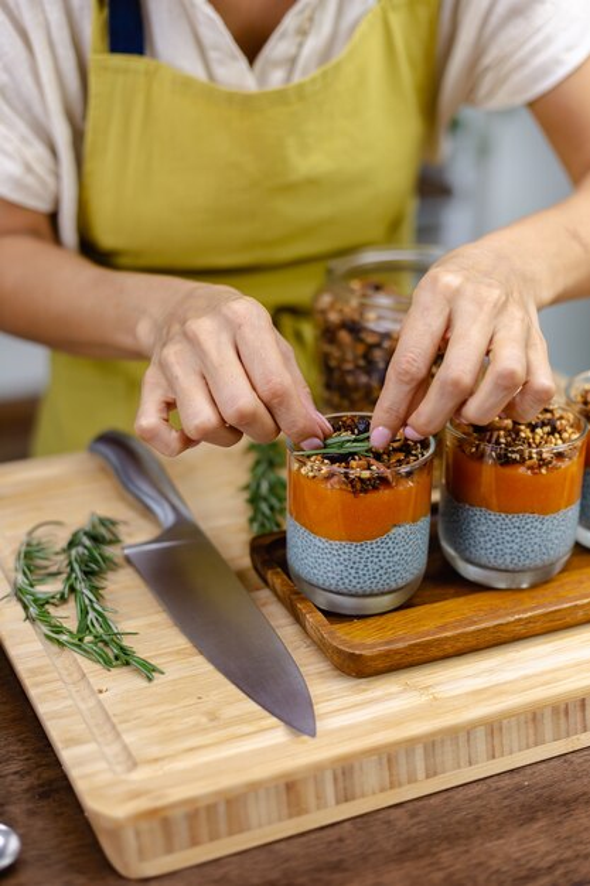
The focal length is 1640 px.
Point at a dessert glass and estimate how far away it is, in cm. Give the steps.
Pixel: (360, 524)
Opposite edges: (344, 613), (369, 415)
Apparent size = √((369 − 344)² + (613 − 415)²) = 200 px
Real size ≈ 10.7 cm
Distance from the camera = focal length × real size ÷ apparent size = 1640 × 10.7 ÷ 200 = 87.7 cm
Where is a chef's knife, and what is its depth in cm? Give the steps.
Pixel: (205, 589)
Opposite edges: (103, 433), (307, 733)
Apparent size = √((307 − 103)² + (733 − 433)²) = 363 px
Real size ≈ 20.4 cm
Distance from the camera = focal length × real size ÷ apparent size = 1640 × 20.4 ÷ 363 = 92.2 cm
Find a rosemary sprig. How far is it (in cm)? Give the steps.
Pixel: (78, 586)
Opposite edges: (40, 524), (147, 678)
Apparent size = √((147 − 40)² + (678 − 524)²) = 188 px
Real size ≈ 10.7 cm
Distance from the camera = focal length × real size ÷ apparent size = 1640 × 10.7 ÷ 188 = 93.3 cm
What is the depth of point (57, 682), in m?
0.858
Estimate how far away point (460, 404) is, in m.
0.869
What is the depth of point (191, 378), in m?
0.885
